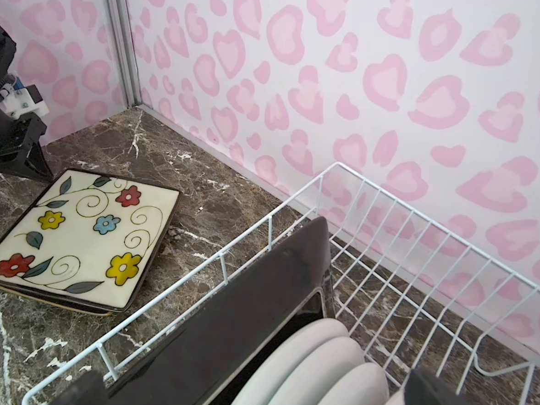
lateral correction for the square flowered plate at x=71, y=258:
left
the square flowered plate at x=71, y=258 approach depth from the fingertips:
28.3cm
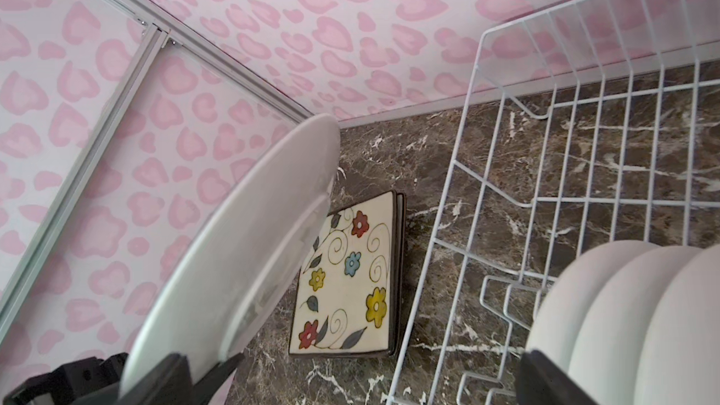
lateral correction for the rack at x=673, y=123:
right
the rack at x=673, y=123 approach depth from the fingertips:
27.9cm
